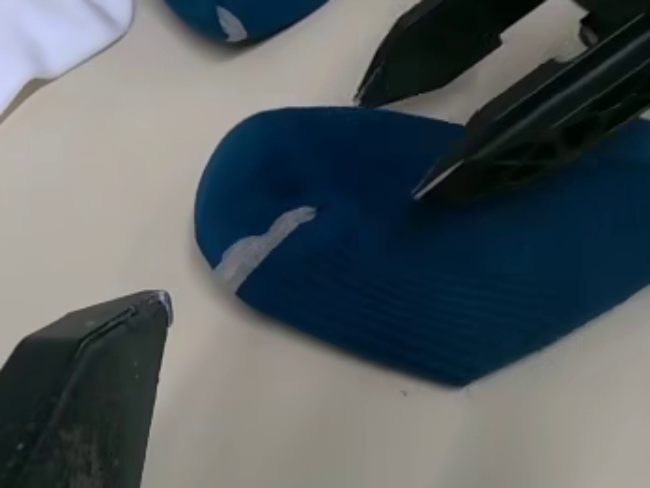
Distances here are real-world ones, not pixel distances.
Next, the distance between the point at <611, 27> and the point at <6, 124>.

196 mm.

distance from the point at <454, 174> to the point at <21, 438>?

154 mm.

What is the depth value of the point at <344, 157>?

227 mm.

What's the distance to the point at <21, 438> from the camera position?

62 mm.

farther from camera: the point at <421, 225> than the point at <6, 124>? Answer yes or no.

No.

How far off is the point at <344, 157> from the point at <312, 156>?

10 mm.

Depth to the point at <454, 174>, please.

200 mm.

